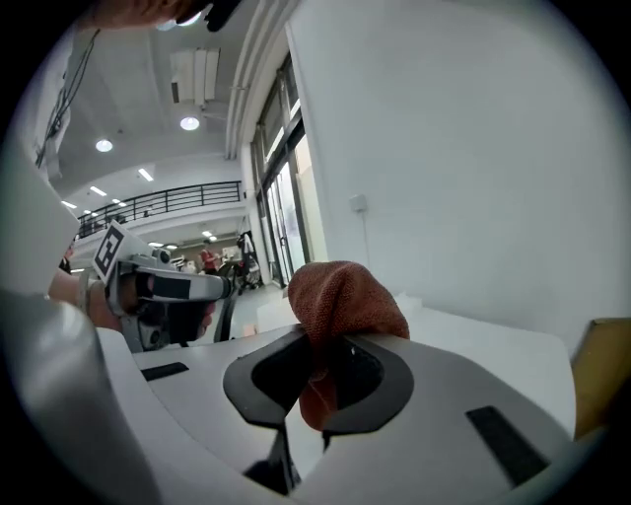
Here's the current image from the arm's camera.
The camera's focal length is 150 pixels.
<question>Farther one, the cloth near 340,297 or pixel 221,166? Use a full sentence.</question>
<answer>Of the pair the cloth near 340,297 and pixel 221,166, the one farther out is pixel 221,166.</answer>
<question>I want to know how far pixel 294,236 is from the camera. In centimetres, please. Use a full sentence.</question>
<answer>The depth of pixel 294,236 is 235.5 cm.</answer>
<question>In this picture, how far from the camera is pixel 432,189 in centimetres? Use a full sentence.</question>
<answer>Pixel 432,189 appears at a camera distance of 47.2 cm.</answer>
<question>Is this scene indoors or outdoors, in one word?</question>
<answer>Indoors</answer>
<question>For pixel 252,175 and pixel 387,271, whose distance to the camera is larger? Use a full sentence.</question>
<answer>Measured from the camera, the farther of pixel 252,175 and pixel 387,271 is pixel 252,175.</answer>
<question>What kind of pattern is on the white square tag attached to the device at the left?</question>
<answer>black-and-white fiducial marker</answer>
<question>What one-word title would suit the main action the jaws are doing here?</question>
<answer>Gripping</answer>
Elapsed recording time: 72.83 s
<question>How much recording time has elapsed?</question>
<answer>72.83 s</answer>
